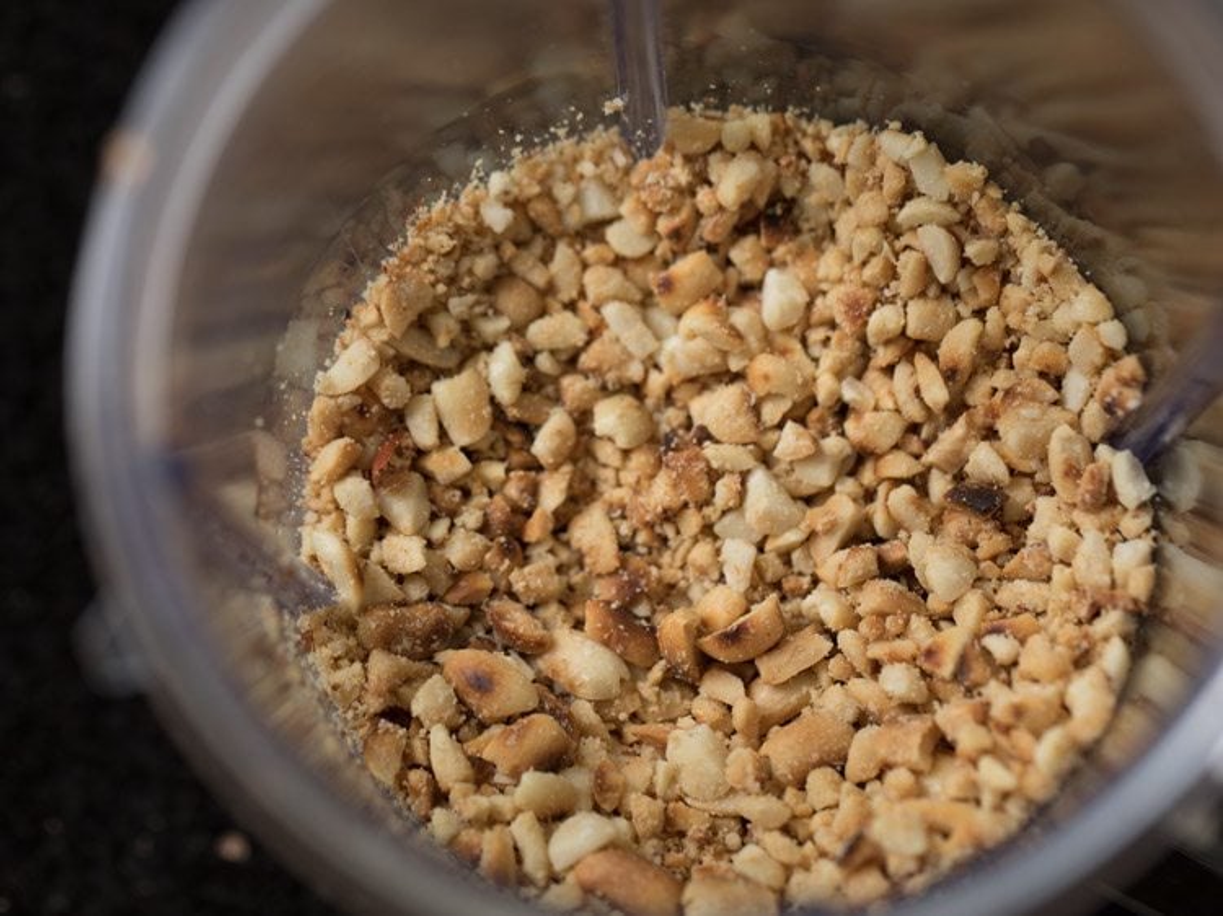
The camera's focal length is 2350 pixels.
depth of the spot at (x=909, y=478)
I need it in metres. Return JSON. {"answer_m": 0.220}
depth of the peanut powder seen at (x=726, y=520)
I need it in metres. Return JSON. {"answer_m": 0.221}
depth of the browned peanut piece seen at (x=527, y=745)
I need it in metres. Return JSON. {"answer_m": 0.211}
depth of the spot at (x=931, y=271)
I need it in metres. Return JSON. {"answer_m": 0.220}
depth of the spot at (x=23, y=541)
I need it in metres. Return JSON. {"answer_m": 0.267}
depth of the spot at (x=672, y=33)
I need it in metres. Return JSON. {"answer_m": 0.224}
